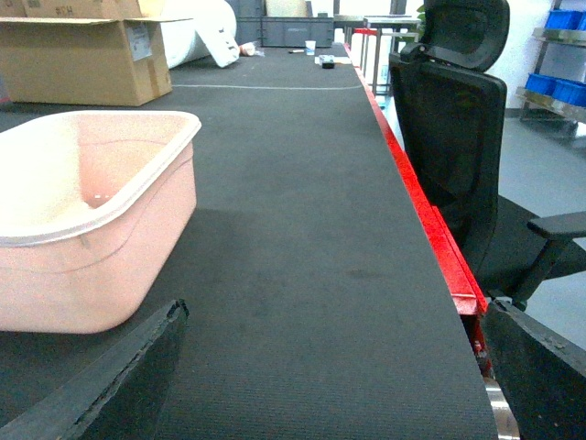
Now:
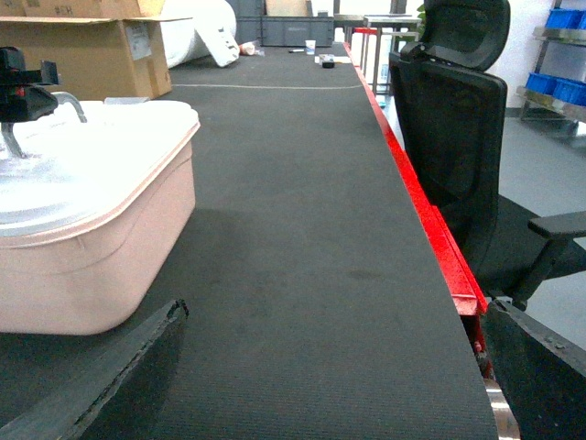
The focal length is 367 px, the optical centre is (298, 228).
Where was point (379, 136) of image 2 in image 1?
[379, 136]
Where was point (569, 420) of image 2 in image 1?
on the gripper
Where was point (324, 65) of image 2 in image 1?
[324, 66]
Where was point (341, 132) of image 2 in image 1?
[342, 132]
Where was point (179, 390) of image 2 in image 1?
[181, 389]
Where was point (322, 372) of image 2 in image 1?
[323, 371]
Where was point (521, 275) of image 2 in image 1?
[521, 275]
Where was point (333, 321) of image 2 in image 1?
[334, 320]
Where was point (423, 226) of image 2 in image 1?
[423, 226]
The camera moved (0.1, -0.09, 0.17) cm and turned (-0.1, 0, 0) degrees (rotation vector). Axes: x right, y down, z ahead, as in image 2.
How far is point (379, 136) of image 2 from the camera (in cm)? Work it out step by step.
Match in image 1: (379, 136)
Lens distortion: small
Without the rotation = (379, 136) rotated by (0.1, 0, 0) degrees = (379, 135)
Disparity in y = 135 - 136 = -1 px, too small to triangulate
Estimated depth ≈ 93.1 cm
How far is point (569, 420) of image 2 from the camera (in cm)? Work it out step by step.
Match in image 1: it moves with the camera, so can't triangulate
Estimated depth ≈ 7.2 cm
